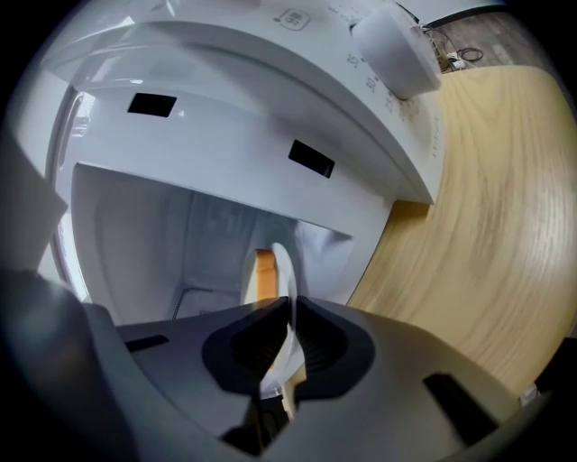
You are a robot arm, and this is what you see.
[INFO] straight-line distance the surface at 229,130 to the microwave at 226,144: 6 millimetres
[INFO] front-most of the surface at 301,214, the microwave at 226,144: the microwave at 226,144
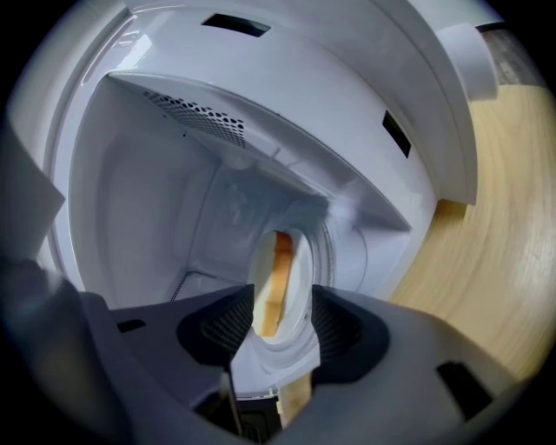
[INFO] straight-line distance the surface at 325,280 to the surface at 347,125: 130 millimetres
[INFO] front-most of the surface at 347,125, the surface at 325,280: the surface at 347,125
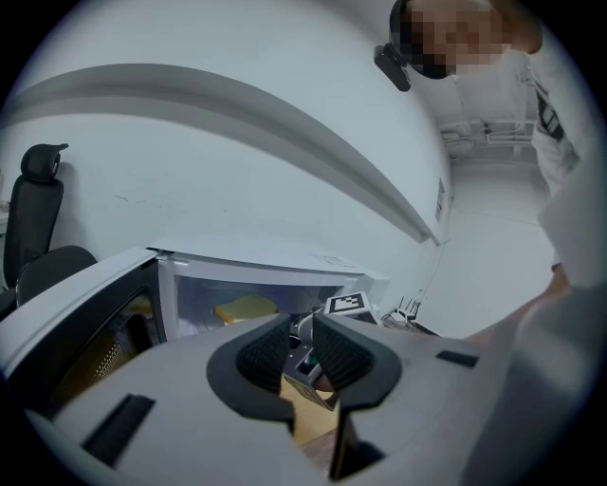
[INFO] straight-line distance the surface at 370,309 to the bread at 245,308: 290 millimetres
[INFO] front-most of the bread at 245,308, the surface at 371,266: the bread at 245,308
